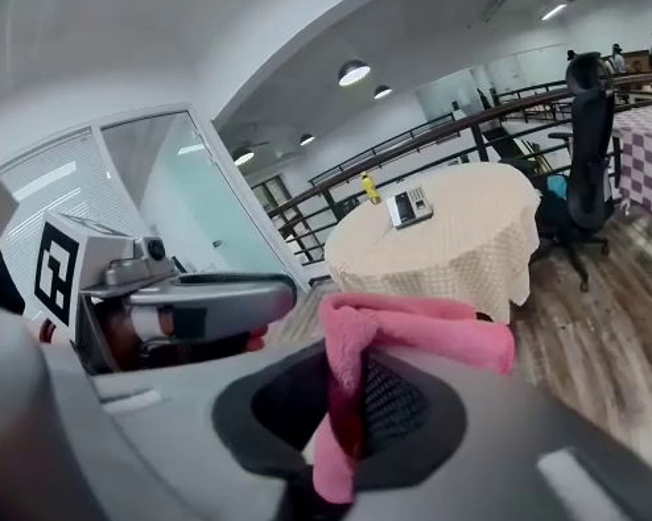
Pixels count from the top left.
By my estimate, pixel (378, 156) is 5.1 feet from the camera.
In camera coordinates, pixel (457, 202) has a depth of 2.4 feet.
The range from the camera to pixel (243, 203) is 7.0 feet.
